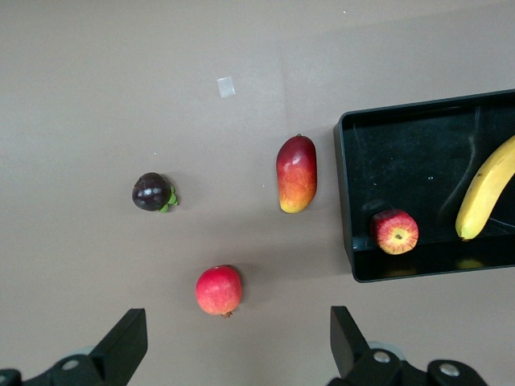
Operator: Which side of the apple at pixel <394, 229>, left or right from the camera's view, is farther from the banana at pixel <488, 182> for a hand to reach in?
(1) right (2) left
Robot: 2
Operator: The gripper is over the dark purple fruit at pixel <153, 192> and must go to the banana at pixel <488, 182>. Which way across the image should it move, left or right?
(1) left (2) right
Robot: 2
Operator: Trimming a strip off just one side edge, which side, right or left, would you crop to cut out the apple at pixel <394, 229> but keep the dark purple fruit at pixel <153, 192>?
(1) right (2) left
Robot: 1
